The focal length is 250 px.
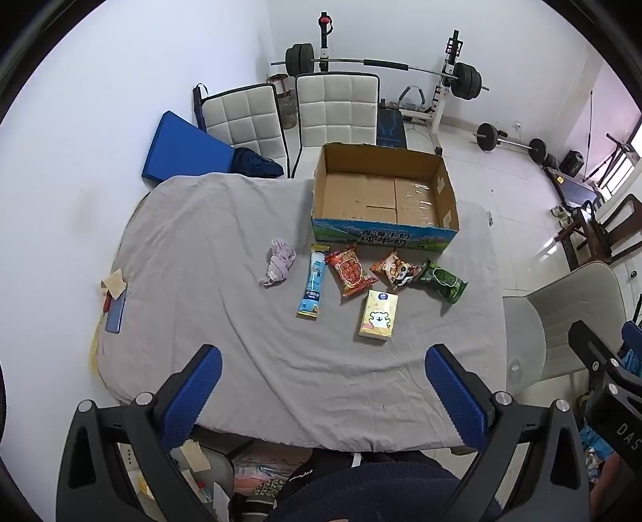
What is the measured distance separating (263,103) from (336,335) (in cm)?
103.2

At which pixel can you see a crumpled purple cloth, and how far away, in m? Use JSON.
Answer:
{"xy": [278, 261], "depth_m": 0.550}

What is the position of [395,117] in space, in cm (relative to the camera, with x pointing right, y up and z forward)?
(59.7, 116.4, 169.6)

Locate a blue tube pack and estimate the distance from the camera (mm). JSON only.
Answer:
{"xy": [312, 283], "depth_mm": 543}

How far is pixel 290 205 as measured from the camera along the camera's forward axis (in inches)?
25.96

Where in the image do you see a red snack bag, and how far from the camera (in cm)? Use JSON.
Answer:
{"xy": [348, 271], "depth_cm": 54.3}

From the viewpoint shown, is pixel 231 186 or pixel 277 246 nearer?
pixel 277 246

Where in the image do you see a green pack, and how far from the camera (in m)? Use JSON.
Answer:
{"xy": [443, 281], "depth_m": 0.498}

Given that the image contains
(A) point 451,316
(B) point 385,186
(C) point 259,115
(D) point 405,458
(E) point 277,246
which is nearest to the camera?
(D) point 405,458

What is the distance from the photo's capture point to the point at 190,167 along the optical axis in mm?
855

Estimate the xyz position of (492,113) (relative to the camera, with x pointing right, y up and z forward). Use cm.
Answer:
(168.2, 148.1, 167.3)

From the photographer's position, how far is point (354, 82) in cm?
91.2

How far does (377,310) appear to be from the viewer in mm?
480

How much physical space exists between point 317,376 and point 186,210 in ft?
1.943

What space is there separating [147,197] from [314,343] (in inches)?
29.73

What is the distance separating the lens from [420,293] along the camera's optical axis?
1.742ft

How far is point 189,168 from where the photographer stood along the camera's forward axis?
851 mm

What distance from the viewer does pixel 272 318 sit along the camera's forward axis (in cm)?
52.2

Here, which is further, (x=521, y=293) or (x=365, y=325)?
(x=521, y=293)

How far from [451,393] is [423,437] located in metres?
0.454

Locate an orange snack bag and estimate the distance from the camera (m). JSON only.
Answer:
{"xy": [396, 268], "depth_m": 0.536}

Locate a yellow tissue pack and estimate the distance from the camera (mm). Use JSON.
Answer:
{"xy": [377, 316], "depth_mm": 474}

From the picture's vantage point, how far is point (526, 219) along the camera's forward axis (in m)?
1.460
